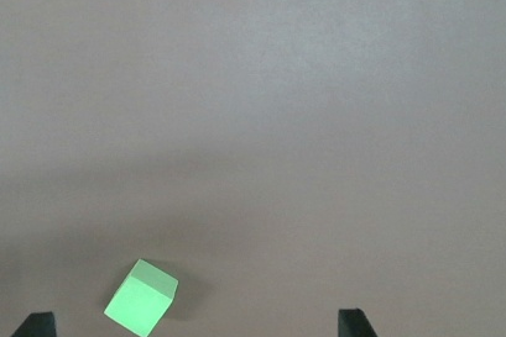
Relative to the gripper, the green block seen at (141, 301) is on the left.
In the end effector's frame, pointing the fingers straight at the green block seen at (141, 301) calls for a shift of 9.0 cm to the left and 17.2 cm down.
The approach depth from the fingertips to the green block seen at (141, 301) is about 38.0 cm.
